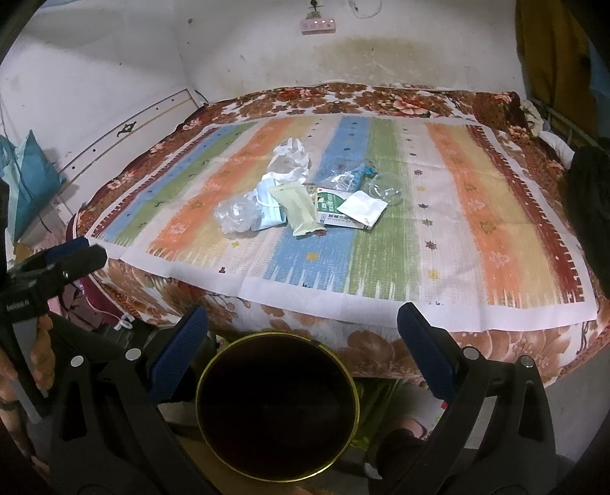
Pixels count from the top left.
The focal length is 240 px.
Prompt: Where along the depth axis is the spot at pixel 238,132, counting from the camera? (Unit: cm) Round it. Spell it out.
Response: Ninety-one centimetres

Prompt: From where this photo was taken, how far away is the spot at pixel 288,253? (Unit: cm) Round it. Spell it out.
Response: Thirty-eight centimetres

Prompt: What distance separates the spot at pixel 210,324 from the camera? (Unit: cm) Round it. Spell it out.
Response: Forty-two centimetres

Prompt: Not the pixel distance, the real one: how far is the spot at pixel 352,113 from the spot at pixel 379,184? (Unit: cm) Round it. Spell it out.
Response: Fifty-eight centimetres

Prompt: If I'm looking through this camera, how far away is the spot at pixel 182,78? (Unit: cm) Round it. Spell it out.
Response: One hundred eighteen centimetres

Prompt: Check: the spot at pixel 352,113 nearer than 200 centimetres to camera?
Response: Yes

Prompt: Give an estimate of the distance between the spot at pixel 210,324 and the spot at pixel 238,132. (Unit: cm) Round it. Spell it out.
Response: Eighty-one centimetres

